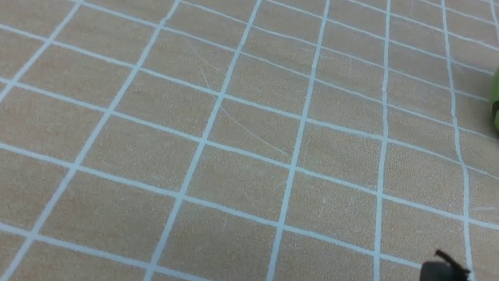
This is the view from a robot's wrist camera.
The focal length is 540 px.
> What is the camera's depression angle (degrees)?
43°
